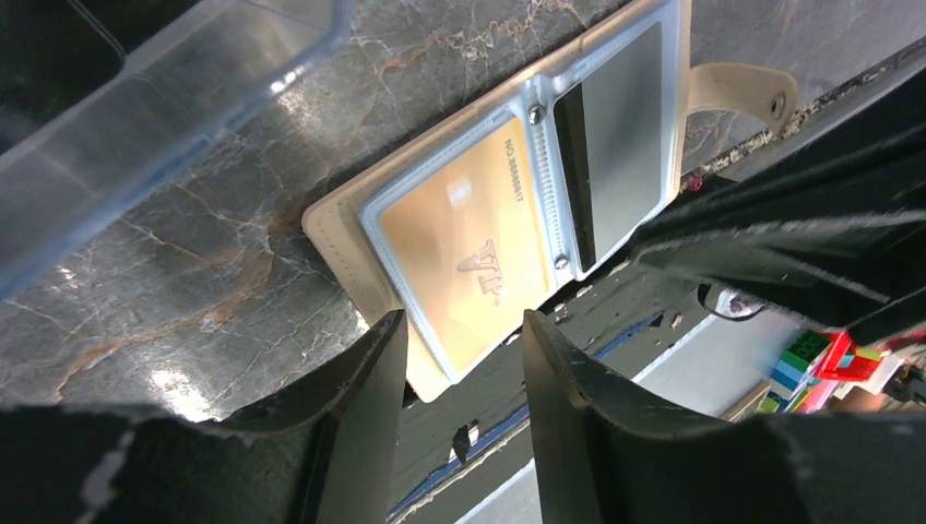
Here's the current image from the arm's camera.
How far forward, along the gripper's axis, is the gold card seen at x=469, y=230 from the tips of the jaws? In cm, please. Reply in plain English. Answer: For the fingertips to be even with the gold card seen at x=469, y=230, the arm must advance 2.6 centimetres.
